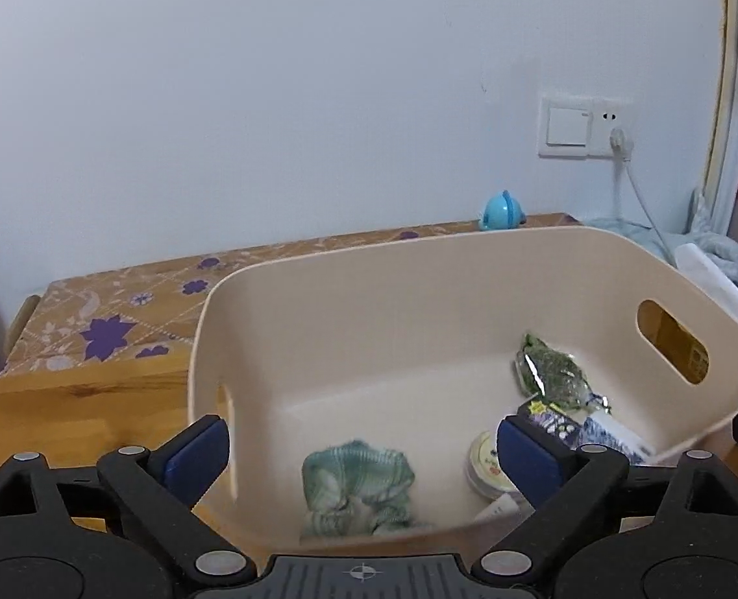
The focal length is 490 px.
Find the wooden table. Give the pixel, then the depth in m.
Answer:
(61, 408), 0.351 m

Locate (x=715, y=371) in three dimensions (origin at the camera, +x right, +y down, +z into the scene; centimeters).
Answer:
(21.5, 4.4, 24.2)

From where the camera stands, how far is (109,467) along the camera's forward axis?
84 mm

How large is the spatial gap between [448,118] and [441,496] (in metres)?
0.459

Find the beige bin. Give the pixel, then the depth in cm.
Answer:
(690, 297), 26.7 cm

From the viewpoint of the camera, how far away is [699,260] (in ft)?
1.112

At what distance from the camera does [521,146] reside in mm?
616

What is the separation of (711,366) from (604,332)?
113 mm

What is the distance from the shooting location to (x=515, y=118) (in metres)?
0.592

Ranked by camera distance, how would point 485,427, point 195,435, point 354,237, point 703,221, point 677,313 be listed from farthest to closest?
point 703,221
point 354,237
point 485,427
point 677,313
point 195,435

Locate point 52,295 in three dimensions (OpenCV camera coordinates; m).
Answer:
(-0.398, -0.007, 0.517)

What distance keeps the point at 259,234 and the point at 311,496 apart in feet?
1.333

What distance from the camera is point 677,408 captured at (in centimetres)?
27.5

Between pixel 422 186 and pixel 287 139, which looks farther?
pixel 422 186

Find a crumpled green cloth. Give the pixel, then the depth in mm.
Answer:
(359,489), 251 mm

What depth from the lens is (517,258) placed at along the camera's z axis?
0.342 metres

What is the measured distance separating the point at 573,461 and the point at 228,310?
230 millimetres

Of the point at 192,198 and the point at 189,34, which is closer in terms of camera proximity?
the point at 189,34

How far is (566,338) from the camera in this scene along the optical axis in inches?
14.78

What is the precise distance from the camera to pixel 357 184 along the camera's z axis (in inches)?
23.34
